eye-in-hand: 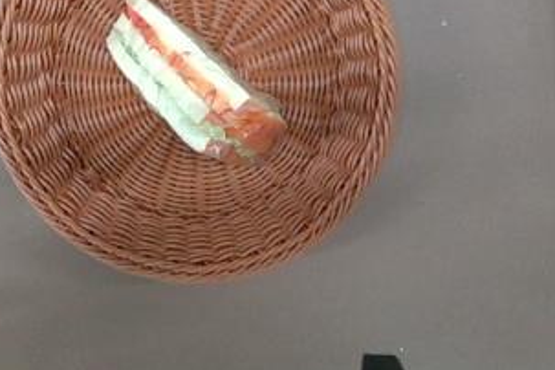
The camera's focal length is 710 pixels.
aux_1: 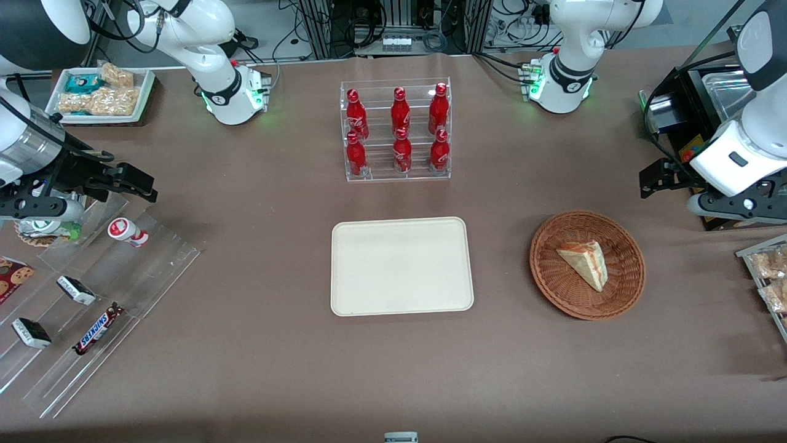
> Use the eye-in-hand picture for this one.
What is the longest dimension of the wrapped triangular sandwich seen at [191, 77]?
14.0 cm
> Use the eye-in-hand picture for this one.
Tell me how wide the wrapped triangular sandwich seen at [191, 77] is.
5.1 cm
